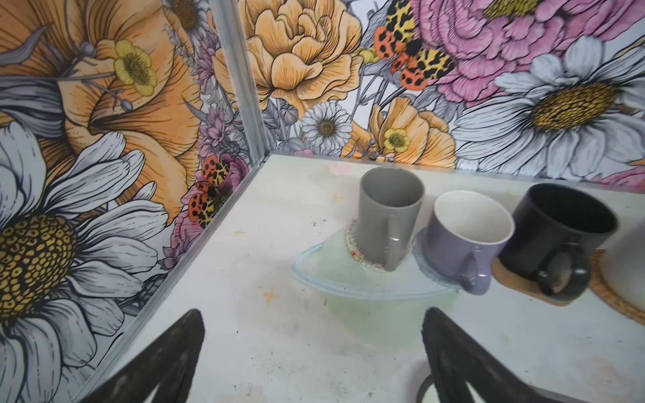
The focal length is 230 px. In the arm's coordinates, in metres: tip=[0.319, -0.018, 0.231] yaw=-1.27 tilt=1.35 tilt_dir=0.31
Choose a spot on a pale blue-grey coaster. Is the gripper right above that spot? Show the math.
Pale blue-grey coaster: at (427, 268)
Going straight down, the gripper lands: below the image
Offset right in the image ≈ 0.159 m
Offset up in the image ≈ 0.151 m
Image right, in the arm's axes = (cos(yaw), sin(yaw)) = (cos(-1.27), sin(-1.27)) = (0.296, -0.955)
Image up, in the arm's axes = (-sin(yaw), cos(yaw)) = (0.955, 0.296)
Move = offset right * image right + offset up * image up = 0.159 * (0.296, -0.955) + 0.151 * (0.955, 0.296) = (0.191, -0.107) m
Goal = tip + move = (0.319, -0.018) + (0.191, -0.107) = (0.510, -0.125) m
Distance to move = sqrt(0.191^2 + (-0.107)^2) = 0.219 m
Lined up (within 0.02 m)? 0.219 >= 0.02, so no
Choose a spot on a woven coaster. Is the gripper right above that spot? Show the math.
Woven coaster: at (354, 244)
Going straight down, the gripper lands: below the image
Offset right in the image ≈ 0.058 m
Offset up in the image ≈ 0.196 m
Image right, in the arm's axes = (cos(yaw), sin(yaw)) = (cos(-1.27), sin(-1.27)) = (0.296, -0.955)
Image up, in the arm's axes = (-sin(yaw), cos(yaw)) = (0.955, 0.296)
Move = offset right * image right + offset up * image up = 0.058 * (0.296, -0.955) + 0.196 * (0.955, 0.296) = (0.204, 0.003) m
Goal = tip + move = (0.319, -0.018) + (0.204, 0.003) = (0.523, -0.015) m
Distance to move = sqrt(0.204^2 + 0.003^2) = 0.204 m
Lined up (within 0.02 m)? 0.204 >= 0.02, so no
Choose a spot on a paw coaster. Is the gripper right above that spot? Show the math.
Paw coaster: at (516, 283)
Going straight down, the gripper lands: below the image
Offset right in the image ≈ 0.269 m
Offset up in the image ≈ 0.124 m
Image right, in the arm's axes = (cos(yaw), sin(yaw)) = (cos(-1.27), sin(-1.27)) = (0.296, -0.955)
Image up, in the arm's axes = (-sin(yaw), cos(yaw)) = (0.955, 0.296)
Move = offset right * image right + offset up * image up = 0.269 * (0.296, -0.955) + 0.124 * (0.955, 0.296) = (0.198, -0.220) m
Goal = tip + move = (0.319, -0.018) + (0.198, -0.220) = (0.517, -0.238) m
Distance to move = sqrt(0.198^2 + (-0.220)^2) = 0.296 m
Lined up (within 0.02 m)? 0.296 >= 0.02, so no
